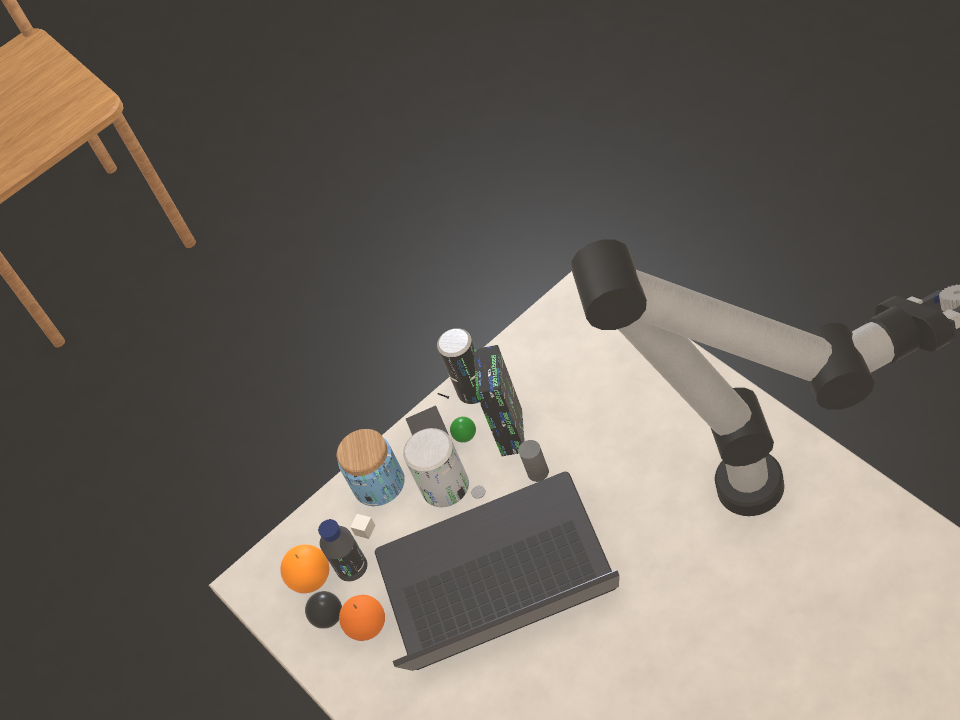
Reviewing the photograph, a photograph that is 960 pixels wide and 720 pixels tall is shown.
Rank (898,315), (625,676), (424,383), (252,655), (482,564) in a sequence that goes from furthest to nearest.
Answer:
(424,383) → (252,655) → (482,564) → (625,676) → (898,315)

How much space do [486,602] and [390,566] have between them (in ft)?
0.534

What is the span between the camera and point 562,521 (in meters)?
2.297

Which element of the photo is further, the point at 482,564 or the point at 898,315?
the point at 482,564

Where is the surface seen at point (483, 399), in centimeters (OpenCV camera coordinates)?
(0.5, 5.7, 228.3)

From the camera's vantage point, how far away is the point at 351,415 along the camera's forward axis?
131.38 inches

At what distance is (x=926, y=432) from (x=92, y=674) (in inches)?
65.79

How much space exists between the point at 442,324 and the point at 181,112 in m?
1.066

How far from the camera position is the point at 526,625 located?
2.221 meters

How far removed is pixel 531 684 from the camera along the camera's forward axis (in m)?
2.170

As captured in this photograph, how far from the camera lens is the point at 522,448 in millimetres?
2324

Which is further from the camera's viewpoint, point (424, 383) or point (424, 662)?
point (424, 383)

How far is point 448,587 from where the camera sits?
7.464 feet

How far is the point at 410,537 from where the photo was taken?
7.681ft

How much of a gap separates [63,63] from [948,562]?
89.48 inches

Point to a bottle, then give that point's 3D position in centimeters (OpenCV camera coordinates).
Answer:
(342, 551), at (-19.6, 27.3, 227.2)

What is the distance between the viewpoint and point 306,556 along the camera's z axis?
2.301 m

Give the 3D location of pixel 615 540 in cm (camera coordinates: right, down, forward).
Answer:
(19.3, 25.8, 227.2)
